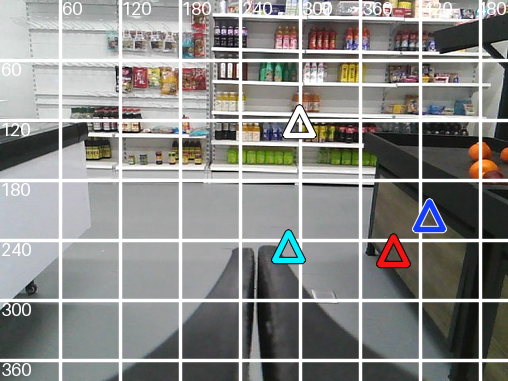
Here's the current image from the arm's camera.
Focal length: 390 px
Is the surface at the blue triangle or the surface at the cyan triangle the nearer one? The surface at the blue triangle is nearer the lens.
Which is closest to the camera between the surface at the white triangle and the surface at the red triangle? The surface at the red triangle.
